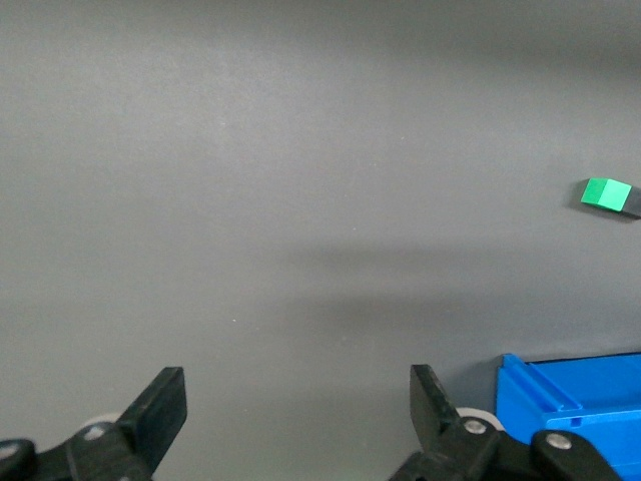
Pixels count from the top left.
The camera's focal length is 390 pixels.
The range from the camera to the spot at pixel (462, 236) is 54.8 centimeters.
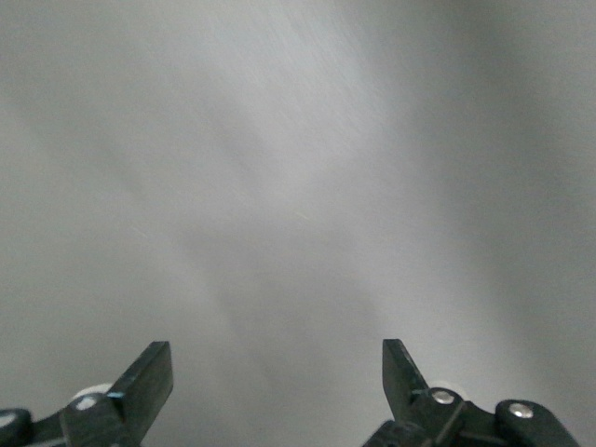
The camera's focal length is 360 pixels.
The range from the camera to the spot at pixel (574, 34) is 26.1 centimeters.
